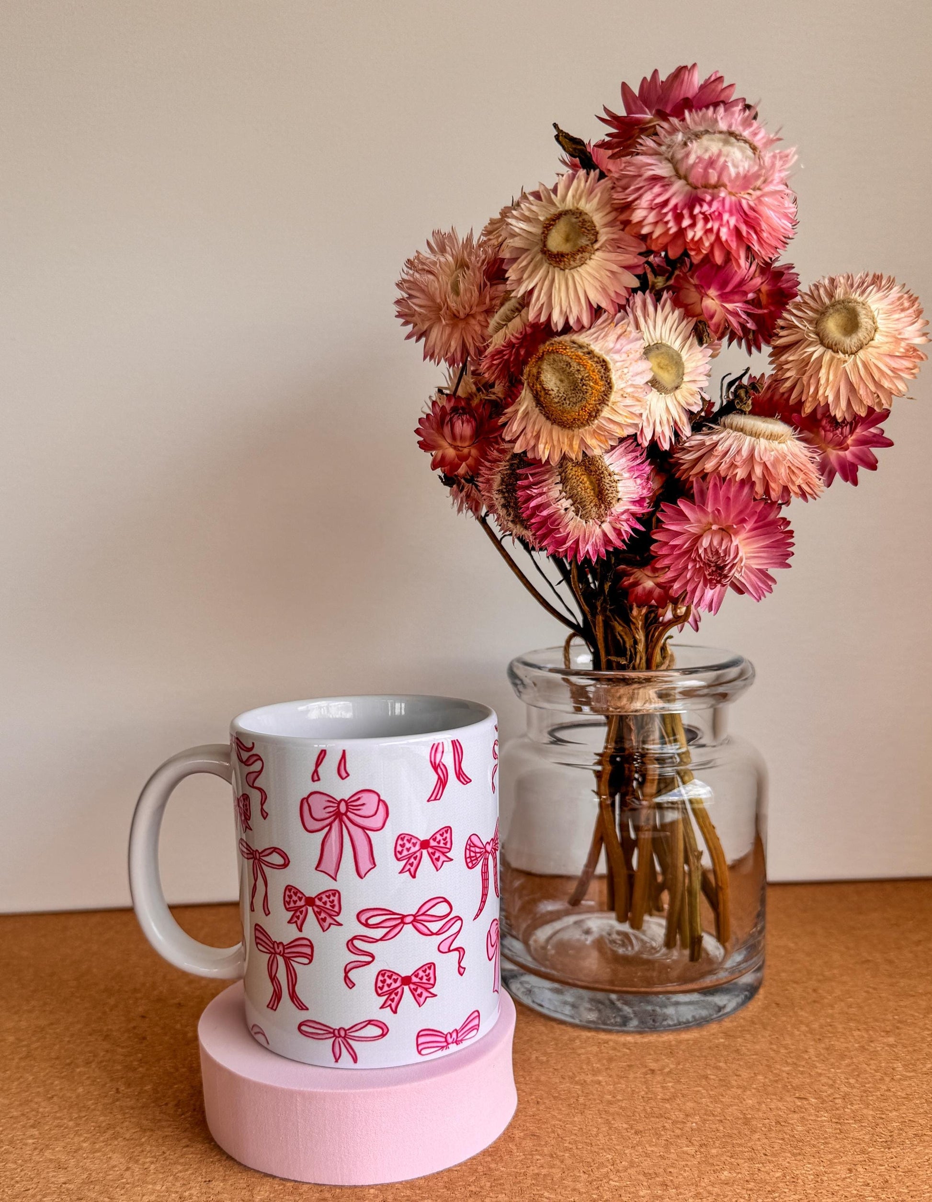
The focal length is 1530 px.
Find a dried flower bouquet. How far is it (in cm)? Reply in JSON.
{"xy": [648, 420], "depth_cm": 47.5}
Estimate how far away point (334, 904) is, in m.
0.45
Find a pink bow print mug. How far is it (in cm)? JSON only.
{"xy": [350, 876], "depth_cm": 45.2}
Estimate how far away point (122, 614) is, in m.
0.65
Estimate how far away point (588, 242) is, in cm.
47.4
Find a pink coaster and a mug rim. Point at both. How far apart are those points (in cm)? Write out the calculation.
Pink coaster: pixel (351, 1105), depth ≈ 44.4 cm
Mug rim: pixel (365, 738), depth ≈ 47.3 cm
Difference across the image ≈ 10.4 cm
Depth difference = 47.3 - 44.4 = 2.9 cm
Total distance = √(difference across the image² + depth difference²) = √(10.4² + 2.9²) = 10.8 cm
